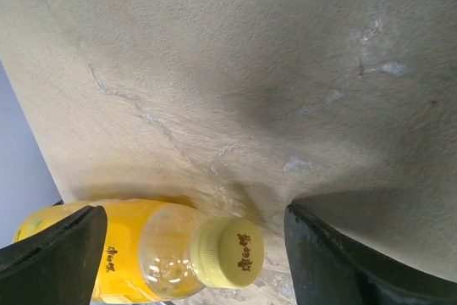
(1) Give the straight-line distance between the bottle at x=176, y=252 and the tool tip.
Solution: Around 1.2 inches to the bottle at x=176, y=252.
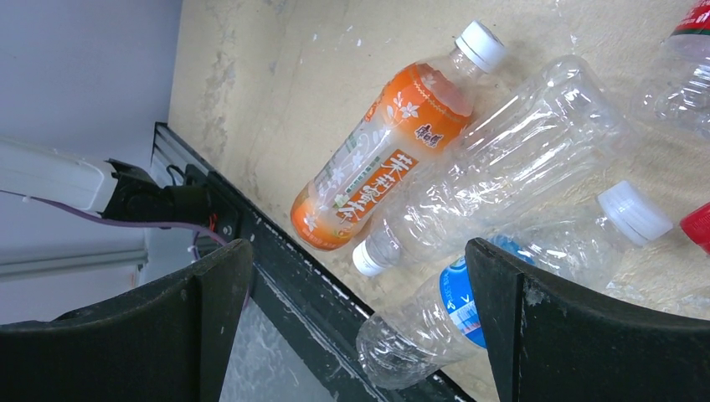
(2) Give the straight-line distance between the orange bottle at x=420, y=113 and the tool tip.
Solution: Around 4.7 inches to the orange bottle at x=420, y=113.
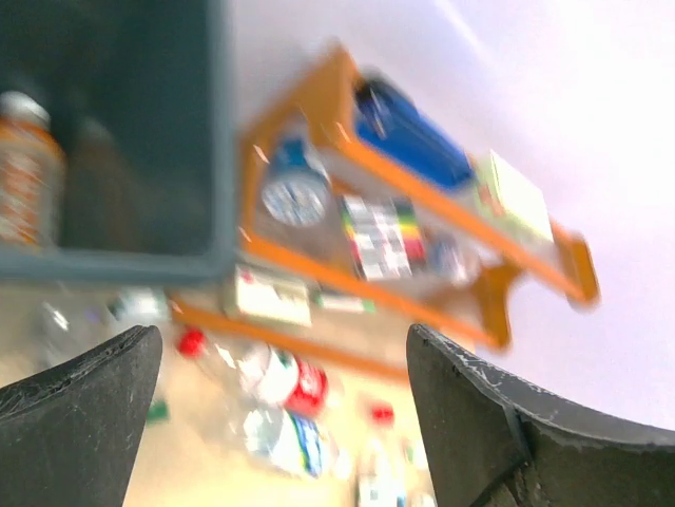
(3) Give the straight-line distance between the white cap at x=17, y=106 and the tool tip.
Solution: Around 15.4 inches to the white cap at x=17, y=106.
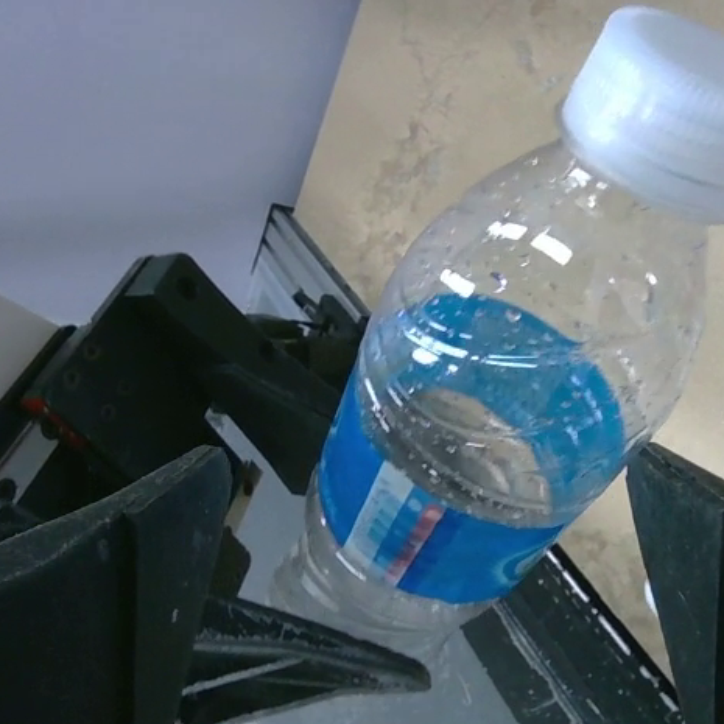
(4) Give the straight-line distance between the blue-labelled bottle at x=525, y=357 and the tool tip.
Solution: Around 1.4 inches to the blue-labelled bottle at x=525, y=357.
